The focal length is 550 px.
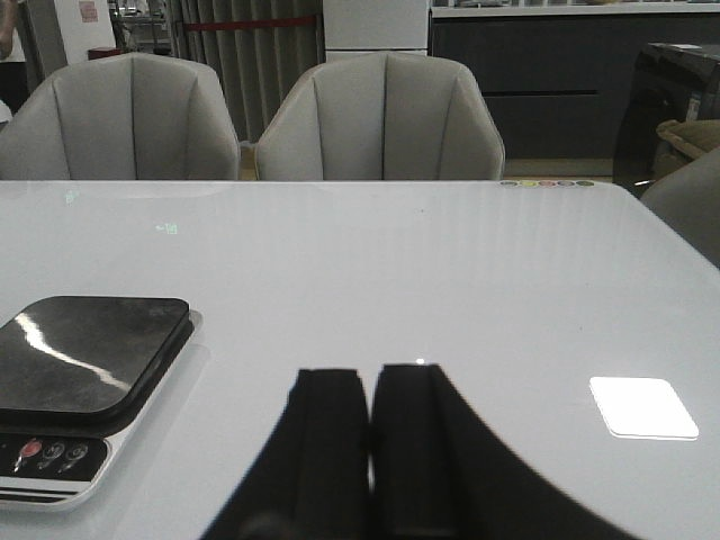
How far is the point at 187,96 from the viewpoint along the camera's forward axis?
1.15 meters

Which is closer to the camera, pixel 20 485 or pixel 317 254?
pixel 20 485

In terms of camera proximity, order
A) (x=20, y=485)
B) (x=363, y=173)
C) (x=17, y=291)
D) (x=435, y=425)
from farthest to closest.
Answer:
(x=363, y=173), (x=17, y=291), (x=20, y=485), (x=435, y=425)

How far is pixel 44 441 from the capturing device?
33.7 centimetres

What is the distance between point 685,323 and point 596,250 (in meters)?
0.16

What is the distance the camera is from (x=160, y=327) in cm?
42.4

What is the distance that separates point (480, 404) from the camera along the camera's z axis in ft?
1.30

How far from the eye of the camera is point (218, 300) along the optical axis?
0.54 metres

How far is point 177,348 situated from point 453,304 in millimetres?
253

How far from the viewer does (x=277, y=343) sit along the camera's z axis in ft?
1.54

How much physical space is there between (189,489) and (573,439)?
24.4 cm

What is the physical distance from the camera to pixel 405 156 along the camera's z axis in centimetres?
115.2

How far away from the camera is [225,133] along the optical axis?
1.09m

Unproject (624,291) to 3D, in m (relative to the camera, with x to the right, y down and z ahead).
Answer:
(0.259, 0.034, 0.539)

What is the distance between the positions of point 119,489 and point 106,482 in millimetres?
11

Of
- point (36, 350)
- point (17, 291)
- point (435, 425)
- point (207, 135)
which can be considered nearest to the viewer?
point (435, 425)

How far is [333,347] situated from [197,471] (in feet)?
0.51

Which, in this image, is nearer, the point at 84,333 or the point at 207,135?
the point at 84,333

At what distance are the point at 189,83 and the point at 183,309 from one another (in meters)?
0.83

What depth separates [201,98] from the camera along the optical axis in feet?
3.70

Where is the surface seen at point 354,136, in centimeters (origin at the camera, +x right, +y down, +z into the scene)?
(-0.4, -25.2, 116.1)

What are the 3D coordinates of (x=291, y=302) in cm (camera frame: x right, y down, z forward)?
(-6.3, 4.4, 53.5)

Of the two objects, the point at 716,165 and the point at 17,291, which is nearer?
the point at 17,291
